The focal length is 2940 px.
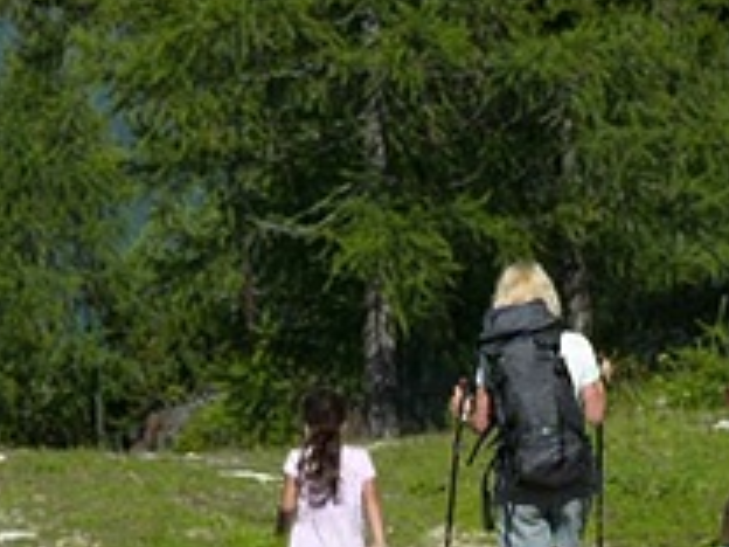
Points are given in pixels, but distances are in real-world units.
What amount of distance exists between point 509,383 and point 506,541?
798mm

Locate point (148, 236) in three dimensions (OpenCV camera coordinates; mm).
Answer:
(-5661, -962, 78665)

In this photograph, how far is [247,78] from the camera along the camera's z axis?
40.0 metres

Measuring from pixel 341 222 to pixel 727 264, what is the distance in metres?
6.67

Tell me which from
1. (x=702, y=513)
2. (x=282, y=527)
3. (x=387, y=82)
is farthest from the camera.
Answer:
(x=387, y=82)

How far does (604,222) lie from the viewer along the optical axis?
1681 inches

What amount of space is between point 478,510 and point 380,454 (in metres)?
4.05

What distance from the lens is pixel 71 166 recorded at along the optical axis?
81.2 m

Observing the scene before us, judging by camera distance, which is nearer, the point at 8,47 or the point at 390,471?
the point at 390,471

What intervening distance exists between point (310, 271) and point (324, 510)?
31.4 metres

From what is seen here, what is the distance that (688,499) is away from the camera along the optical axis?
895 inches

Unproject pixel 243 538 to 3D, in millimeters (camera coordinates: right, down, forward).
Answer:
(-856, 1880, 21005)

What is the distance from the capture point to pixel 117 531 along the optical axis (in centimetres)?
2171

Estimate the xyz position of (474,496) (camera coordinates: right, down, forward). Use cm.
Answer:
(89, 179, 2369)

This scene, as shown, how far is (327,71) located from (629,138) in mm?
4447

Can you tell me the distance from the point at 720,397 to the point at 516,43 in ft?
38.6

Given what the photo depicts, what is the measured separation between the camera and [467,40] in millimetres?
39082

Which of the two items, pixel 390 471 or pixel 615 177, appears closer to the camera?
pixel 390 471

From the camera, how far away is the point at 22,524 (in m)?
22.5

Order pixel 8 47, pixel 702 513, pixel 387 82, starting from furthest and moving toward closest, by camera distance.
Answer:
pixel 8 47, pixel 387 82, pixel 702 513

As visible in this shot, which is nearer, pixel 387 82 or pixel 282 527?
pixel 282 527

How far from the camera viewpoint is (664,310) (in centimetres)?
3802

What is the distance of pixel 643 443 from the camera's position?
24918 mm
